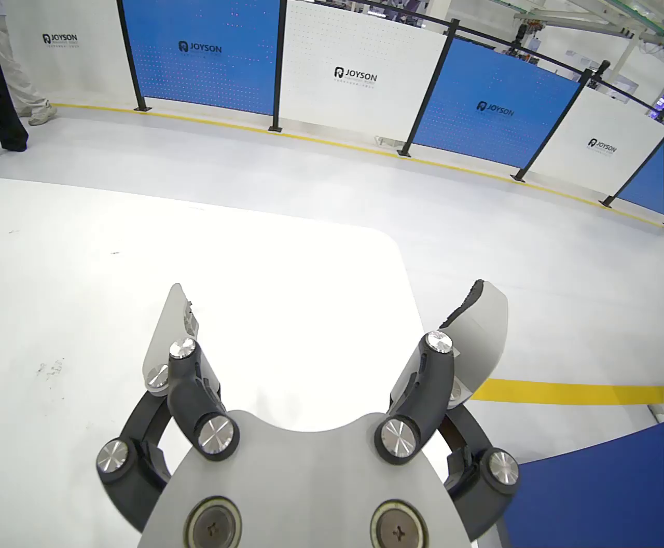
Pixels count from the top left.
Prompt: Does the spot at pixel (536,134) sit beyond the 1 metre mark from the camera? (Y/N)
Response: Y

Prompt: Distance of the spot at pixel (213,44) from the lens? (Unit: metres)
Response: 2.045

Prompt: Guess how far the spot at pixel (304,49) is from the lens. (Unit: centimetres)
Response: 199.6

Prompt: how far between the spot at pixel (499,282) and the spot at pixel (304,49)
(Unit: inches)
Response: 92.9

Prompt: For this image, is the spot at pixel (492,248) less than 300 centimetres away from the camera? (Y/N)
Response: Y

